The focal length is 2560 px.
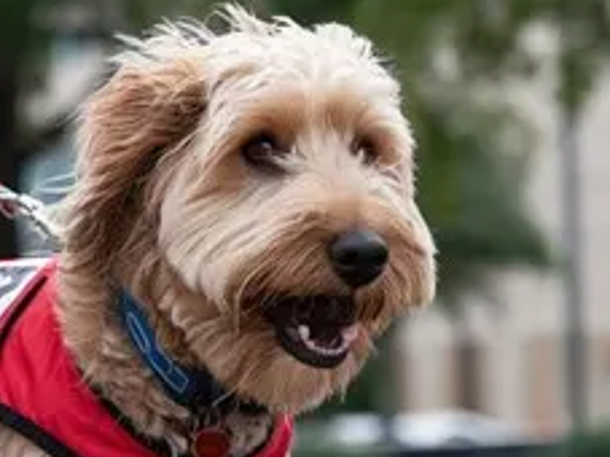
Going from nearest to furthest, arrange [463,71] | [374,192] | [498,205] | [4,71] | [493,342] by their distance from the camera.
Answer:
[374,192] < [463,71] < [4,71] < [498,205] < [493,342]

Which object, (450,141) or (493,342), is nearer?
(450,141)

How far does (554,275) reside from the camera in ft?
127

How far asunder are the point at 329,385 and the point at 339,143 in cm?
39

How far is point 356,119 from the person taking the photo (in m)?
4.21

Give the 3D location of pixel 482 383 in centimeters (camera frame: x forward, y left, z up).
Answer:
(6944, -479, -417)

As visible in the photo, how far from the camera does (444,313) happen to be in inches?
1443

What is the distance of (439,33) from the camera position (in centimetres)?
1905

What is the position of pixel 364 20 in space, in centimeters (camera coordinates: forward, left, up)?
(1848, -42, 150)

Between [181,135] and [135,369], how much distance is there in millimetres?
408

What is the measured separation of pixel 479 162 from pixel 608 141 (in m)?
37.6

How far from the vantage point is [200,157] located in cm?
415

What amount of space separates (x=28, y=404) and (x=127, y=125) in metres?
0.52

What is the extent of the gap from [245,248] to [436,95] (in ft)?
59.8

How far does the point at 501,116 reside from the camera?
28580mm

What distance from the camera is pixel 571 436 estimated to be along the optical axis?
601 inches

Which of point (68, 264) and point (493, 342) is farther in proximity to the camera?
point (493, 342)

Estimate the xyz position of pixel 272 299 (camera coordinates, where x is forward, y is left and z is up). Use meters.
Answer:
(4.04, 0.05, -0.11)

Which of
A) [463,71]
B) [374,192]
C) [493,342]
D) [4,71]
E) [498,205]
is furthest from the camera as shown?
[493,342]

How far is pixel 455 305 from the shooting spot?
3578cm

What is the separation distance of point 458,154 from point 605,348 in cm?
4572

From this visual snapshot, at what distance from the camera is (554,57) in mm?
20580
